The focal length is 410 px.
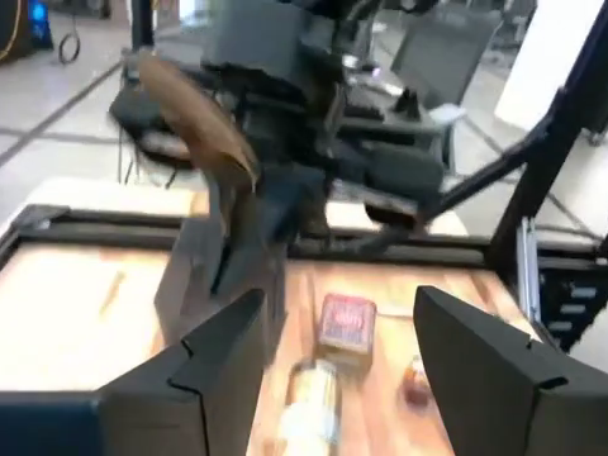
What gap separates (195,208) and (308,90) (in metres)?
0.542

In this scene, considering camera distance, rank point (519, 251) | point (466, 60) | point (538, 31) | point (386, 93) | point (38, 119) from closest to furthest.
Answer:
point (519, 251) → point (386, 93) → point (466, 60) → point (38, 119) → point (538, 31)

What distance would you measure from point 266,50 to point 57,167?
8.952ft

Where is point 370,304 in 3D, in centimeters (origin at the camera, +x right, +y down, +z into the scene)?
(8.2, 9.4, 50.3)

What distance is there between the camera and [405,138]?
1.064 meters

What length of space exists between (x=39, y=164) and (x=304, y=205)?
2793 mm

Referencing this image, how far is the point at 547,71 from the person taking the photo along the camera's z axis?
11.819ft

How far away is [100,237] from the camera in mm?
593

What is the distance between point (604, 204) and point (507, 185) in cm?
71.8

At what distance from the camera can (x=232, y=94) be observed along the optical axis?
214 mm

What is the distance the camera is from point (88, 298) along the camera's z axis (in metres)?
0.513

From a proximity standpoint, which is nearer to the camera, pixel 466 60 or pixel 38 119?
pixel 466 60

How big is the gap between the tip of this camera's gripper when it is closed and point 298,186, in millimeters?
104

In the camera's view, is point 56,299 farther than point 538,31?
No

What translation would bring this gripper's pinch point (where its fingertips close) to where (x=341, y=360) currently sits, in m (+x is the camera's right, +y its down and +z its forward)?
(0.031, 0.128, 0.347)

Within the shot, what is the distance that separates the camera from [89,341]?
46.0 cm

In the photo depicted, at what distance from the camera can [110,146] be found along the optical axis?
9.132 feet

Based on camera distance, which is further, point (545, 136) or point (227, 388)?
point (545, 136)

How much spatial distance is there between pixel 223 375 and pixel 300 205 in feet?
0.492

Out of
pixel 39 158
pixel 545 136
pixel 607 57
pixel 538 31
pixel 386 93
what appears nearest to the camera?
pixel 607 57

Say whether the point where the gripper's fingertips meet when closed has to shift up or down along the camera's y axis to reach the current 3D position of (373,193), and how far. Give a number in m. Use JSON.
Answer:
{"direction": "up", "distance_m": 0.038}

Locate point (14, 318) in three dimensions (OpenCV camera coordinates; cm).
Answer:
(-33.7, 10.5, 47.2)

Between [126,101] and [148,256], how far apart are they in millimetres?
408

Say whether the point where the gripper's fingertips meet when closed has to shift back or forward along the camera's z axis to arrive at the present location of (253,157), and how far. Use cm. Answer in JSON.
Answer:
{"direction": "forward", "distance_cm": 9.9}

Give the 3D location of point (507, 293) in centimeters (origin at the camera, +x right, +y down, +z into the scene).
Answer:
(31.8, 10.2, 63.7)

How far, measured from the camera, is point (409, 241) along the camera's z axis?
0.687 meters

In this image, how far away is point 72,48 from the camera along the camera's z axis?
442.1 centimetres
